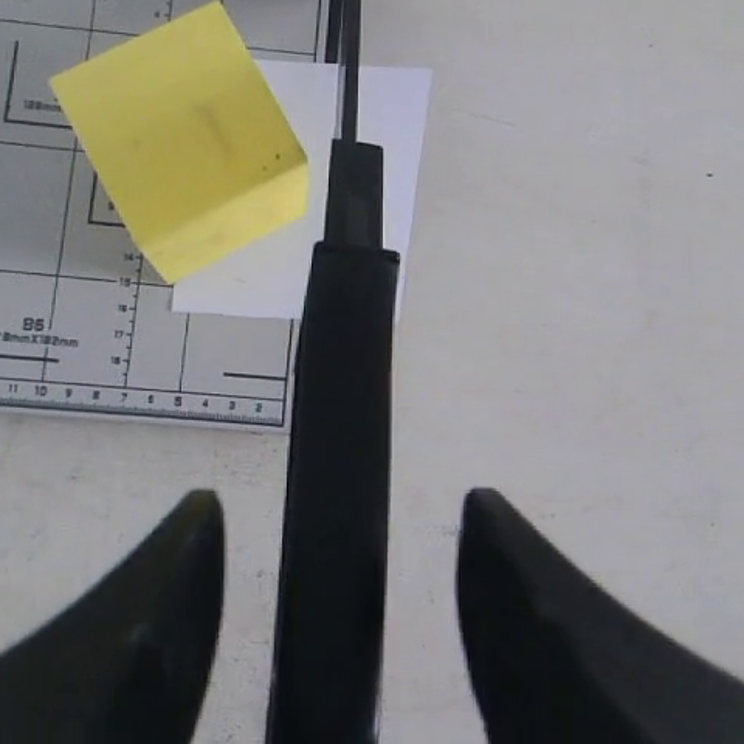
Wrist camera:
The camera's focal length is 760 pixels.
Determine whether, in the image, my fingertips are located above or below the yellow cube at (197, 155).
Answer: below
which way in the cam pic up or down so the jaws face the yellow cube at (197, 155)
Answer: up
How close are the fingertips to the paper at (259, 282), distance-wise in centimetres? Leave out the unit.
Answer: 18.8
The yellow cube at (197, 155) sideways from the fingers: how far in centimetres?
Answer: left 4.5
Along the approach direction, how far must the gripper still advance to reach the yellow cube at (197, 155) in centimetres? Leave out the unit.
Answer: 14.4
